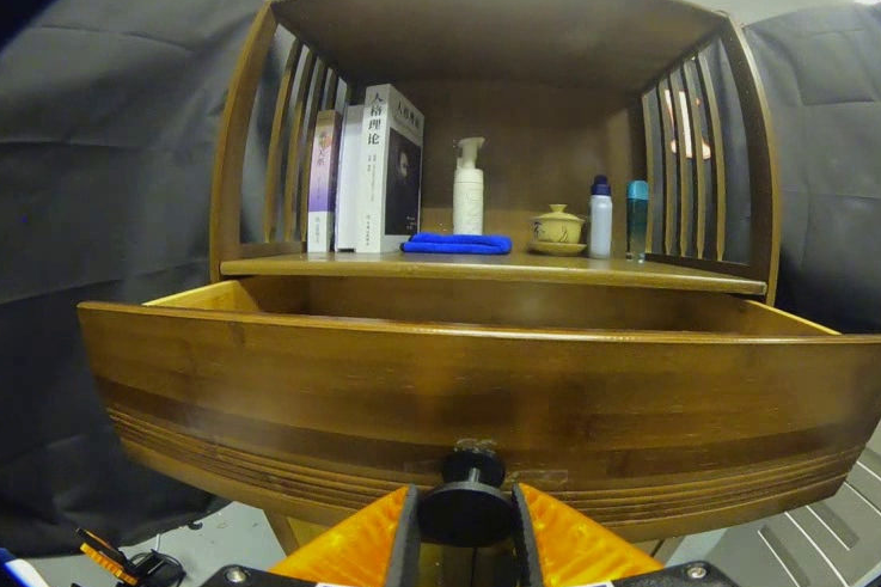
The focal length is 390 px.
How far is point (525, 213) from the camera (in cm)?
64.0
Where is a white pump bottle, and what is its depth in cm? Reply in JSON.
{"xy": [467, 189], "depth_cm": 54.8}
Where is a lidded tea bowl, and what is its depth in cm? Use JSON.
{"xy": [557, 228], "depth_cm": 52.1}
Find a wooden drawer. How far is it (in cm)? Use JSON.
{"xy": [489, 405], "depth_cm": 14.1}
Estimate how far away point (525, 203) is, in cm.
63.6
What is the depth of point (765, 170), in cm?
26.2
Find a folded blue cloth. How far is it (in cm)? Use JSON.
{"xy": [458, 245], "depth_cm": 49.6}
